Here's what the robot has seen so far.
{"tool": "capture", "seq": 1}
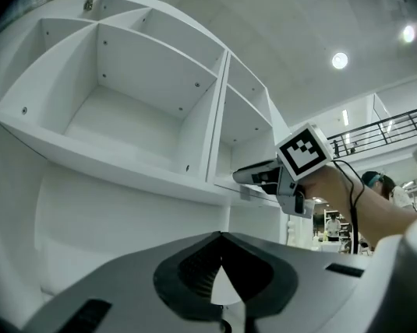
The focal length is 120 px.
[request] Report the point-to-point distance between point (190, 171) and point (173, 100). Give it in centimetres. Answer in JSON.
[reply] {"value_cm": 30.4}
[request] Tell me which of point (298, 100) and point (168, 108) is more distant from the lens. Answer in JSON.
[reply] {"value": "point (298, 100)"}
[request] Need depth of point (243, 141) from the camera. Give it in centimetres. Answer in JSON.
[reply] {"value_cm": 56.3}
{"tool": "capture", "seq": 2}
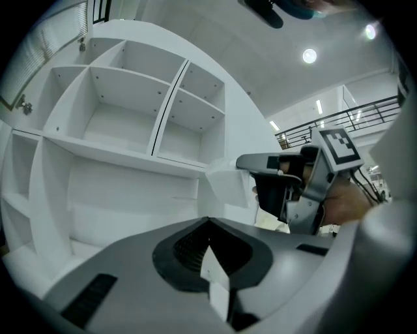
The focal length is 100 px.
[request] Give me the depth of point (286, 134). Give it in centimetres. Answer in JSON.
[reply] {"value_cm": 324.8}
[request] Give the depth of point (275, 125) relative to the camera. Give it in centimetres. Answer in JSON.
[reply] {"value_cm": 374.6}
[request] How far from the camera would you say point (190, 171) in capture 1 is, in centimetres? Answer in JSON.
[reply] {"value_cm": 25.2}
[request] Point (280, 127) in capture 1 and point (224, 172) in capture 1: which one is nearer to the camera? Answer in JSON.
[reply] {"value": "point (224, 172) in capture 1"}
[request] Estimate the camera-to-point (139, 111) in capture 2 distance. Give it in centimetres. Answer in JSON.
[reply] {"value_cm": 44.1}
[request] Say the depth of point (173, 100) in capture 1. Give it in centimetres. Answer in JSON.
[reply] {"value_cm": 39.7}
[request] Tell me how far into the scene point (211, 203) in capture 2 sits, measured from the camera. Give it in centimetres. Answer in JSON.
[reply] {"value_cm": 50.4}
